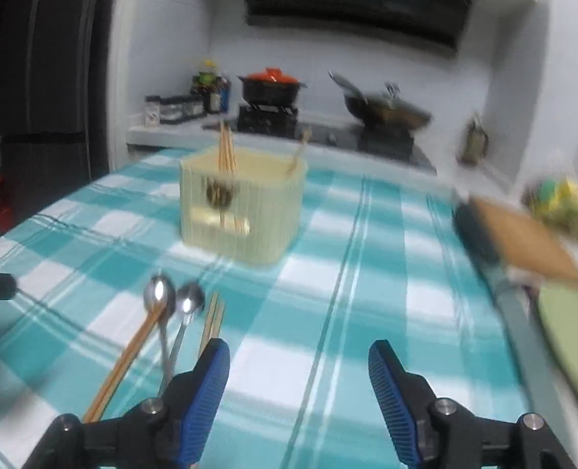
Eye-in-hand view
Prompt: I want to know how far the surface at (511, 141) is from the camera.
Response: Around 82.0cm.

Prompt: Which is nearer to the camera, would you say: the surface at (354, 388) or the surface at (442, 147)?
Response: Looks like the surface at (354, 388).

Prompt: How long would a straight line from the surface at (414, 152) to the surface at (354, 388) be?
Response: They're about 97.9cm apart.

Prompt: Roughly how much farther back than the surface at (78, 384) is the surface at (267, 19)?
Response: The surface at (267, 19) sits 90.8cm further back.

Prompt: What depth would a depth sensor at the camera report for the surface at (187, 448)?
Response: Maybe 6.4cm.

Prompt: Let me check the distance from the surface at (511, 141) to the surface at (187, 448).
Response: They're about 113.8cm apart.

